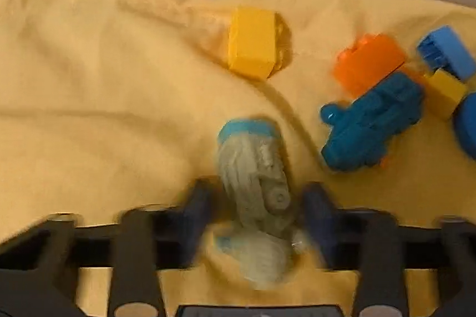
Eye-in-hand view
In the real world, how wide is the small yellow cube at (252, 53)? Roughly is fine. roughly 22 mm
Depth to the yellow cloth, please. Roughly is fine. roughly 176 mm
how far away is the small yellow cube at (252, 53) from the camera in this shot
Roughly is fine. roughly 183 mm
